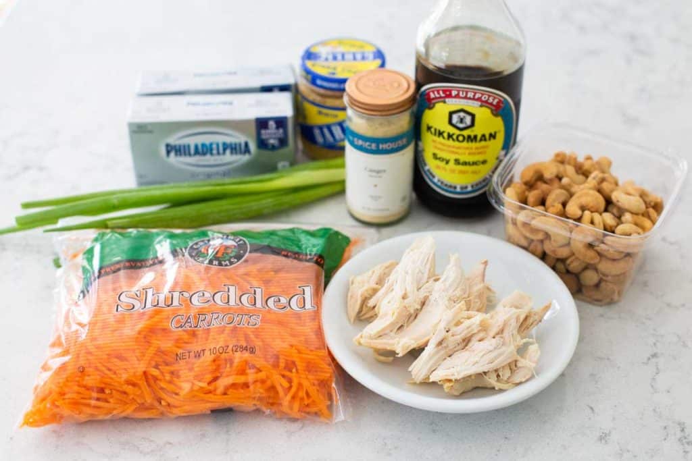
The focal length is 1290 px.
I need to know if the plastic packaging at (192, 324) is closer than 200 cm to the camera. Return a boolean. true
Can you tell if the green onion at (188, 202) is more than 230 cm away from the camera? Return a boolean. false
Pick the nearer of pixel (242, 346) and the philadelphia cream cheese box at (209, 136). pixel (242, 346)
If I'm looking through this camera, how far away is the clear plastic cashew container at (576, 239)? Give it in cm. 87.6 cm
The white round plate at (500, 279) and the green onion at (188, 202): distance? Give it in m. 0.247 m
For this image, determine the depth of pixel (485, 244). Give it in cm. 92.1 cm
